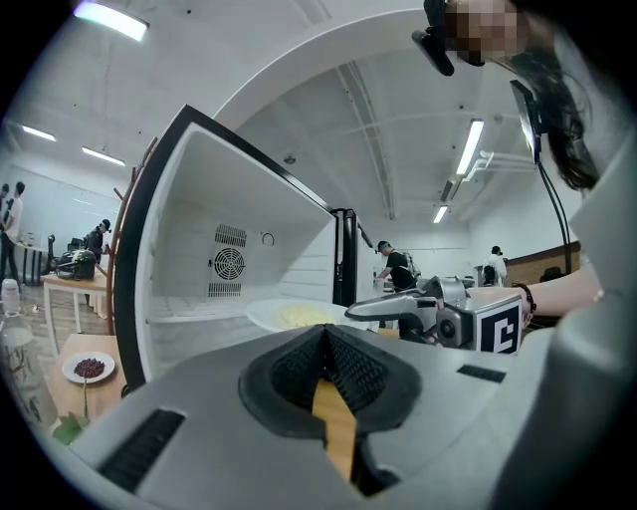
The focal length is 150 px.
Assess if the spot at pixel (226, 299) is at a larger distance from the camera than the spot at pixel (453, 193). Return a boolean. Answer: false
How far off is the spot at pixel (370, 184) from whoever took this picture? Give it in inches. Round it. Answer: 137 inches
Is distance camera to the spot at pixel (220, 265) smaller than 30 inches? Return a boolean. Answer: true
Does the spot at pixel (210, 295) appear deeper in the image than the spot at pixel (371, 167)? Return a boolean. Answer: false
How far does the spot at pixel (207, 264) lie from the point of view of this shot? Give it in inches. Round it. Answer: 12 inches
The spot at pixel (210, 295) to the spot at pixel (207, 264), how far? Give it in inches. Round it. Answer: 3 inches
